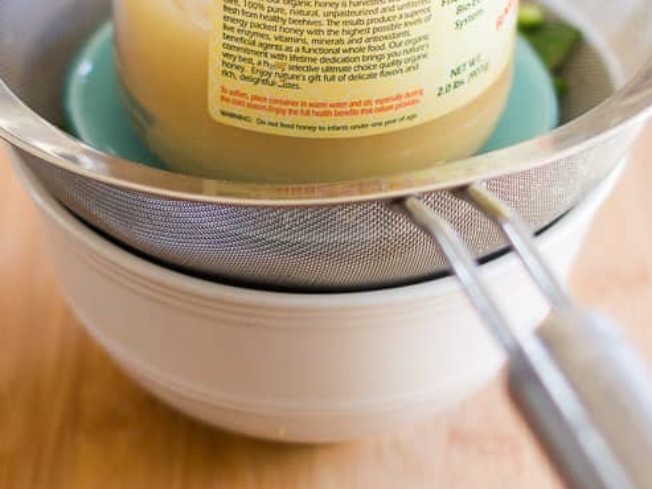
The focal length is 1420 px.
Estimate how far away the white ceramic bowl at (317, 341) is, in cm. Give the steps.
Edge pixels: (12, 159), (621, 171)
Real size ≈ 23.0 cm
Apparent size = √((621 − 12)² + (171 − 159)²) = 609 px
Depth = focal length × real size ÷ apparent size = 1420 × 23.0 ÷ 609 = 53.6 cm
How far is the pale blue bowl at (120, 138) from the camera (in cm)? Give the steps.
Edge pixels: (65, 91), (558, 110)
Real size ≈ 21.7 cm
Apparent size = √((558 − 65)² + (110 − 91)²) = 493 px
Depth = focal length × real size ÷ apparent size = 1420 × 21.7 ÷ 493 = 62.5 cm
